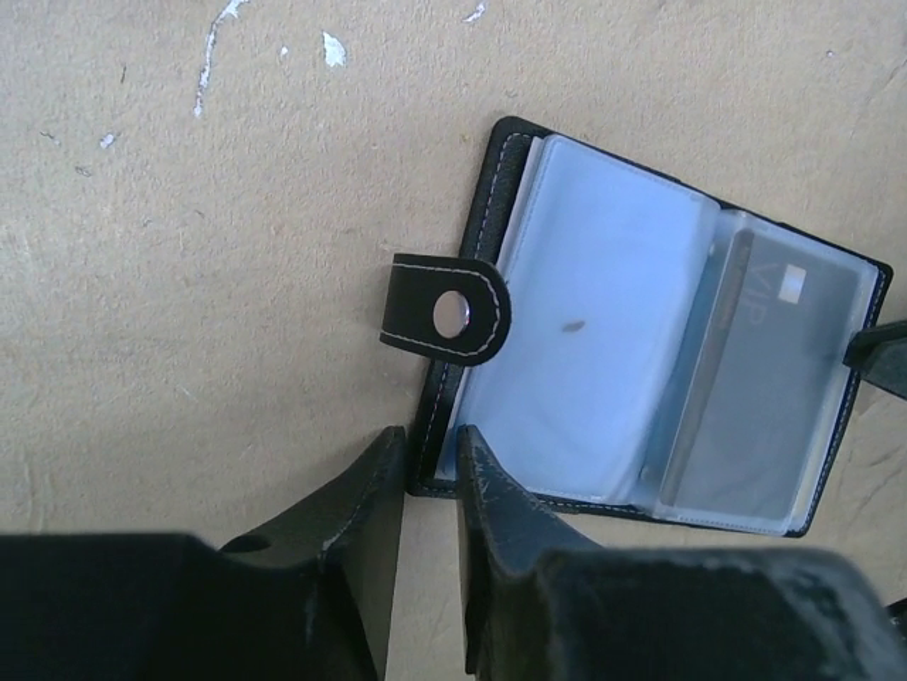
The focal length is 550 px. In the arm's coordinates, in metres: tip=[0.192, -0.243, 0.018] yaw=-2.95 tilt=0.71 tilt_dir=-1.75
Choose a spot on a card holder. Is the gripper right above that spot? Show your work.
Card holder: at (512, 135)
Spot straight below the gripper: (430, 438)
Error right in the picture ≈ 0.022 m
Error up in the picture ≈ 0.078 m
Picture right, in the arm's axes = (cos(yaw), sin(yaw)) = (cos(-2.95), sin(-2.95)) = (-0.982, -0.190)
Picture up, in the arm's axes = (-sin(yaw), cos(yaw)) = (0.190, -0.982)
Move = error right × picture right + error up × picture up = 0.022 × (-0.982, -0.190) + 0.078 × (0.190, -0.982) = (-0.007, -0.081) m
New position = tip + move = (0.192, -0.243) + (-0.007, -0.081) = (0.185, -0.324) m
Distance to move = √((-0.007)² + (-0.081)²) = 0.081 m
Lined up (within 0.02 m)? 0.081 ≥ 0.02, so no
